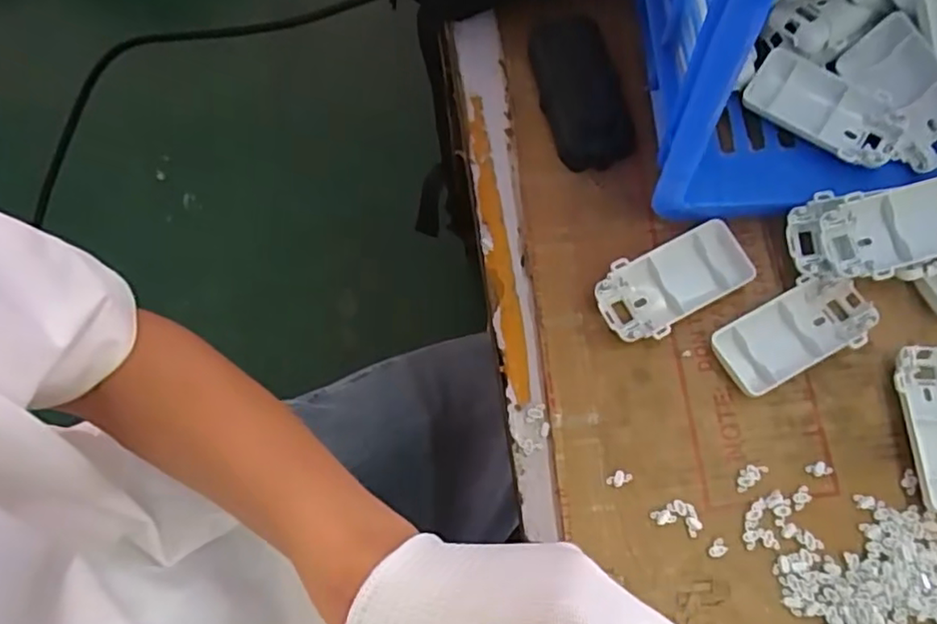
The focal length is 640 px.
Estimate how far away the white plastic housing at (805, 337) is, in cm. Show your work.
Edge pixels: (725, 373), (868, 301)
Physical span ~ 9.8 cm
Span in the image = sqrt((868 - 725)**2 + (373 - 301)**2) = 160 px
Depth = focal length * physical span / span in the image = 640 * 9.8 / 160 = 39.2 cm
